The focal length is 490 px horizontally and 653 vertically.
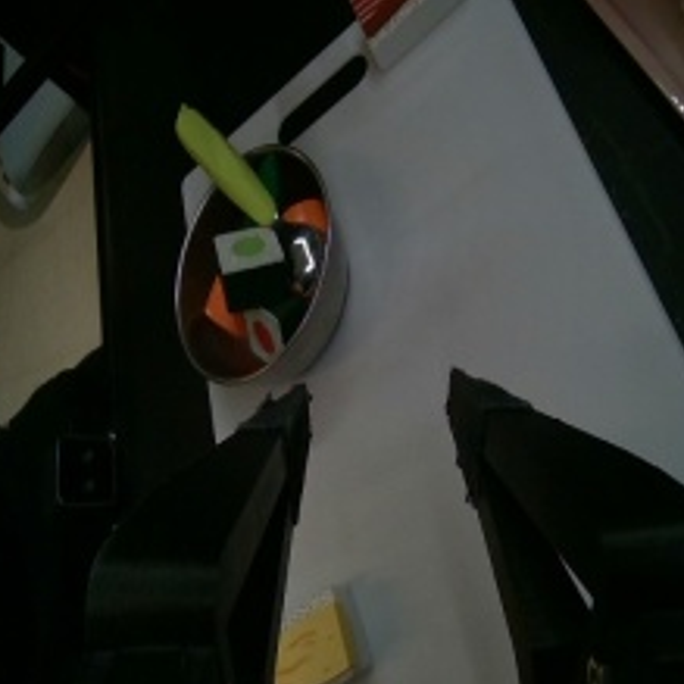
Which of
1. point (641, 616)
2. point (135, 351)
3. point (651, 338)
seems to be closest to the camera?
point (641, 616)

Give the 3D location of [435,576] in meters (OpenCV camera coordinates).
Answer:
(0.047, 0.087, 0.241)

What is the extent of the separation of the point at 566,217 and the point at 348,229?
0.132 m

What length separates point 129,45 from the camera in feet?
1.676

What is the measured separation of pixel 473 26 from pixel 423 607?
0.265 metres

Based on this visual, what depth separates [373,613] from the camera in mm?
250

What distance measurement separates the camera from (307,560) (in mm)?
276

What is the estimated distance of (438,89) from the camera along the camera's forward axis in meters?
0.314

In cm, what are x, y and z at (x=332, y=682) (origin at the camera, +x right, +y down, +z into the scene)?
(-0.4, 12.0, 23.0)

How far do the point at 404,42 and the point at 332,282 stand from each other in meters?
0.138

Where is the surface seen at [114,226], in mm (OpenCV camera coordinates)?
(-205, -78, 444)

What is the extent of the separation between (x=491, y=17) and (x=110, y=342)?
1.124 feet

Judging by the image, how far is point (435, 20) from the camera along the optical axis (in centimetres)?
32.0

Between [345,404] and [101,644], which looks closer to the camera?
[101,644]

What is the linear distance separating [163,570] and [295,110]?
33.7 cm

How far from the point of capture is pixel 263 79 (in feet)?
1.305

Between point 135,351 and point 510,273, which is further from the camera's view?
point 135,351

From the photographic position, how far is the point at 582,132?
267 millimetres

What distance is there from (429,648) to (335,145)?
0.244m

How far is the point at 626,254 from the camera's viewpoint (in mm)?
237

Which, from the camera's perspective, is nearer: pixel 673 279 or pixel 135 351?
pixel 673 279

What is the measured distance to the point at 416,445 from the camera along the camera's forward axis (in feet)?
0.861

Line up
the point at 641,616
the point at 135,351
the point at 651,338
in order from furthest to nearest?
1. the point at 135,351
2. the point at 651,338
3. the point at 641,616
